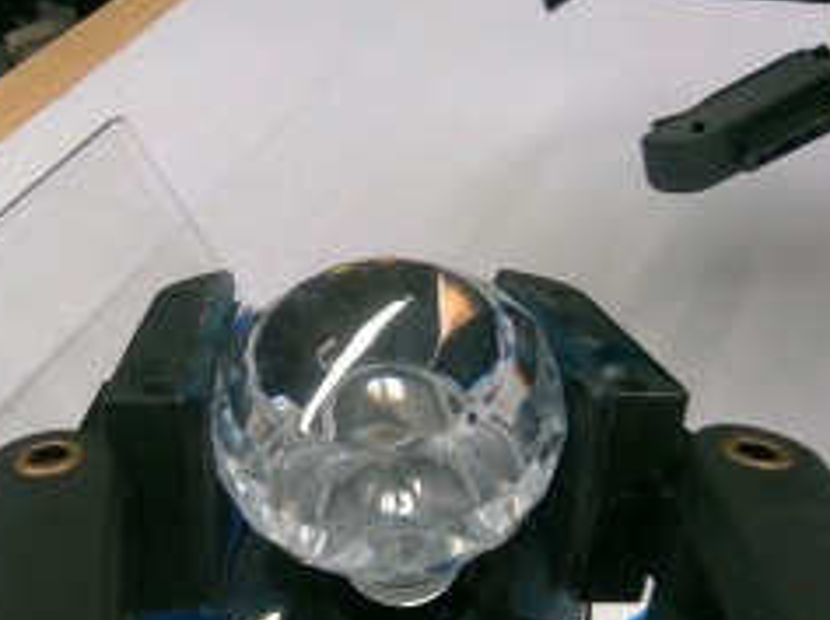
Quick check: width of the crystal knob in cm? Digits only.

4.0

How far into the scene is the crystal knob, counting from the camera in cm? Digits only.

9.0

